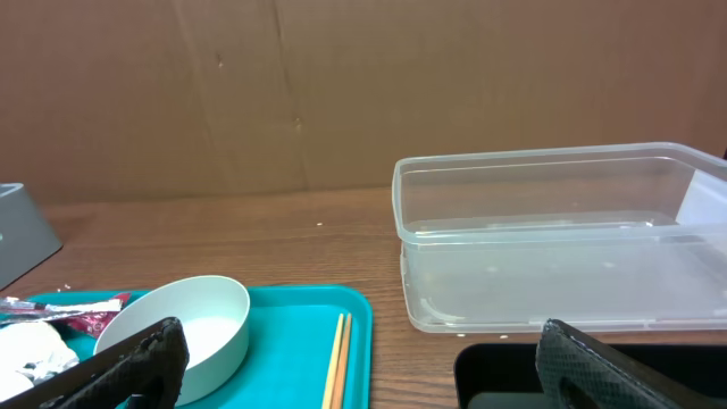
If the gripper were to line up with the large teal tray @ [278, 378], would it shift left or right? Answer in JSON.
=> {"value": "left"}
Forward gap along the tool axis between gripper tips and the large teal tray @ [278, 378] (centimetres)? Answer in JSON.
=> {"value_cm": 14.4}
